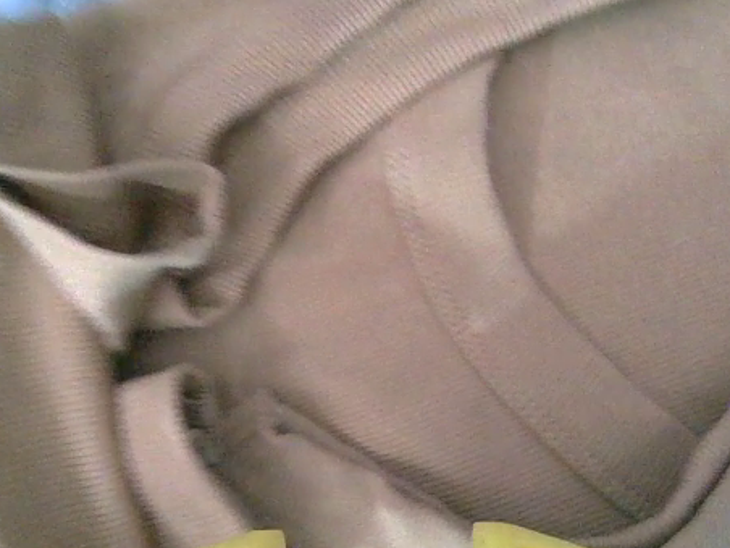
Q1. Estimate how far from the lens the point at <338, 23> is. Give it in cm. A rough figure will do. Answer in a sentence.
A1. The z-distance from the camera to the point at <338, 23> is 18 centimetres.

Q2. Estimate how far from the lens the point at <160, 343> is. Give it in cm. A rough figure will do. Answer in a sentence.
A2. The z-distance from the camera to the point at <160, 343> is 17 centimetres.

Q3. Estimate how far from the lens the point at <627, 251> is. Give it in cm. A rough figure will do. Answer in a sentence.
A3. The z-distance from the camera to the point at <627, 251> is 16 centimetres.

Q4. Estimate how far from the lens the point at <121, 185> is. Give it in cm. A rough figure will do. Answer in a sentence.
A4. The z-distance from the camera to the point at <121, 185> is 14 centimetres.

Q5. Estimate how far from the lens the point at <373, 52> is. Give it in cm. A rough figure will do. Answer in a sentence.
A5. The z-distance from the camera to the point at <373, 52> is 18 centimetres.

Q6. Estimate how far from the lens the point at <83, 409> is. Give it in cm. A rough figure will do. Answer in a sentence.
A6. The z-distance from the camera to the point at <83, 409> is 14 centimetres.

